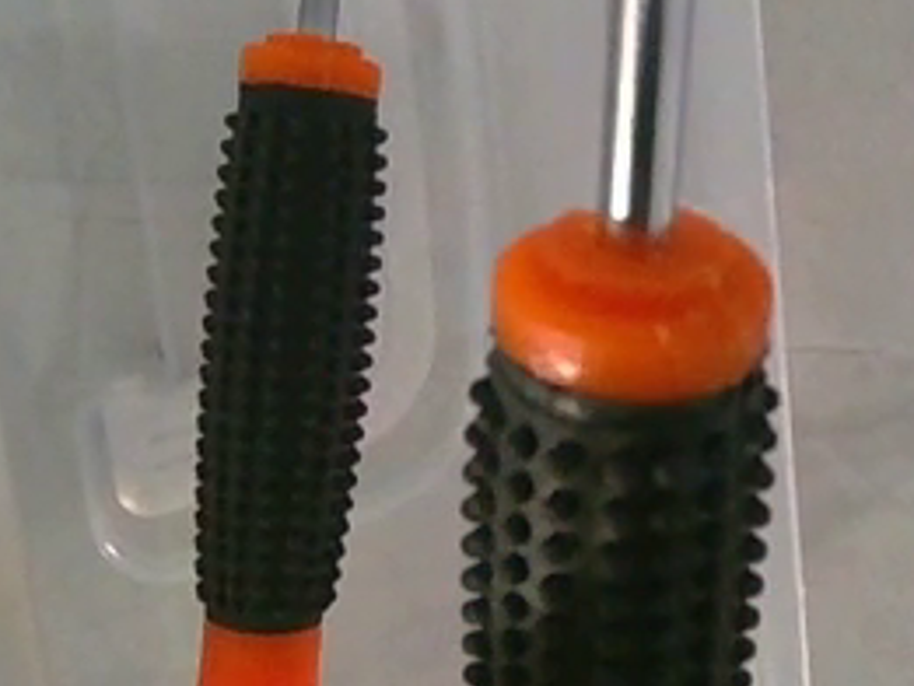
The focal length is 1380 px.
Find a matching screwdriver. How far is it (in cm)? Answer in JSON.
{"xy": [306, 148], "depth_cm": 10.5}
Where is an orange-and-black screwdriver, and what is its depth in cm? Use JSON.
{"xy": [625, 439], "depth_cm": 6.4}
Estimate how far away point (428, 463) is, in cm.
23.3
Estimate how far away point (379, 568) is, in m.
0.235
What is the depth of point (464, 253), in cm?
22.8
